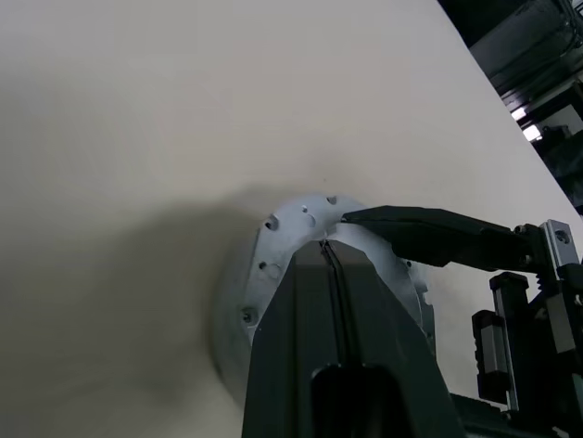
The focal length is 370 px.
(1) Report the depth value at the spot at (204, 277).
Solution: 15.1 cm
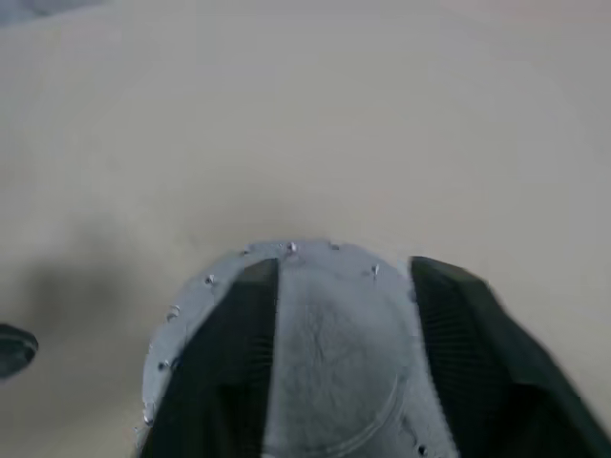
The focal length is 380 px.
(2) Report the depth value at the spot at (245, 331).
Solution: 7.1 cm
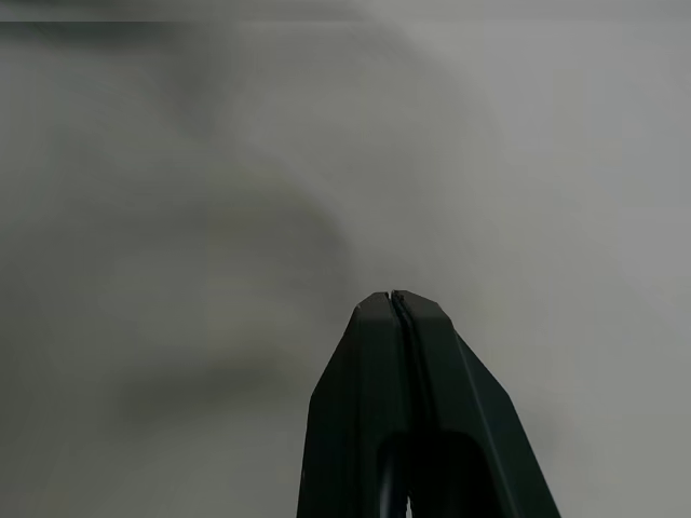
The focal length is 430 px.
(3) Report the depth value at the spot at (396, 385).
Solution: 6.4 cm
